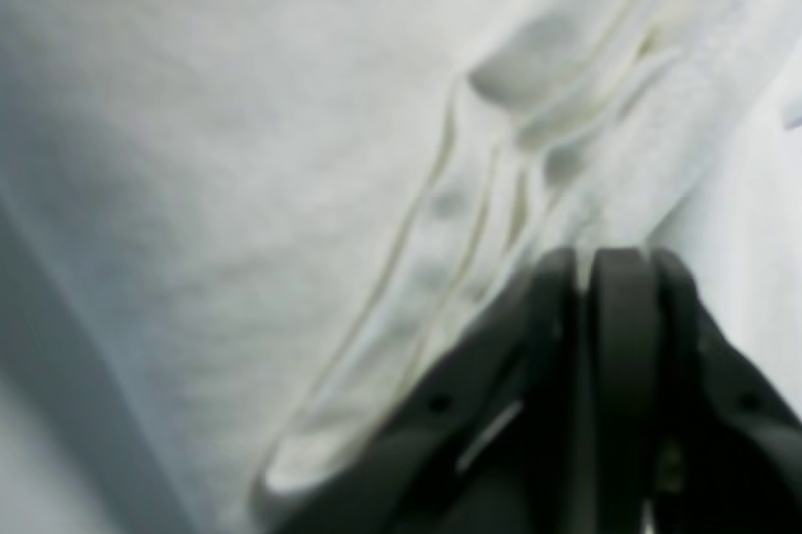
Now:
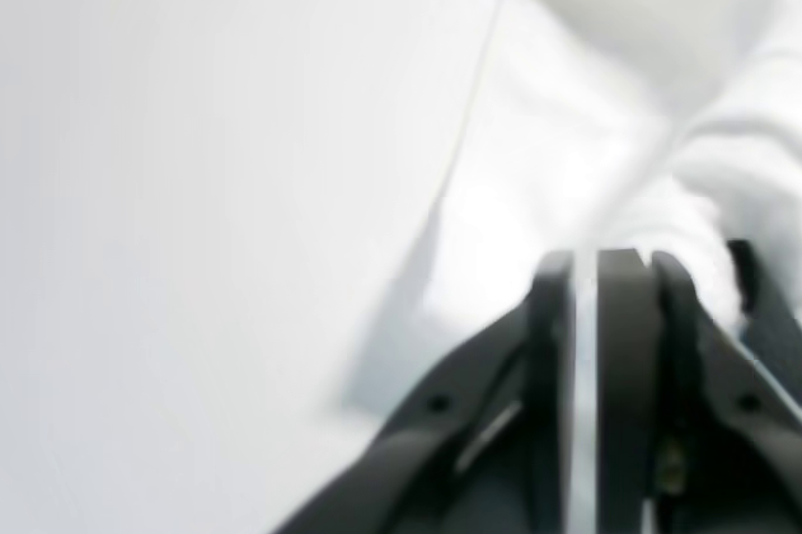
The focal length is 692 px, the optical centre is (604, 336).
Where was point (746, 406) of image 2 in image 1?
on the gripper
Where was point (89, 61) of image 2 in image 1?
out of view
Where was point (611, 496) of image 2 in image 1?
on the gripper
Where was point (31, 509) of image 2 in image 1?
out of view
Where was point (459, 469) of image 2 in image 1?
on the gripper
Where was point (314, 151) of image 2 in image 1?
out of view
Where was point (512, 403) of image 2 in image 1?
on the gripper
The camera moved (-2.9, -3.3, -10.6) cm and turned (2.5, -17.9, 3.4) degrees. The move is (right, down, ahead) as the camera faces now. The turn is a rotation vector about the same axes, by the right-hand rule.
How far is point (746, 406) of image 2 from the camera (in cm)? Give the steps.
Same point in image 1: it moves with the camera, so can't triangulate
Depth ≈ 8.4 cm
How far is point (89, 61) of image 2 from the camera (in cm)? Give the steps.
Same point in image 1: out of view, so can't triangulate
Depth ≈ 19.5 cm
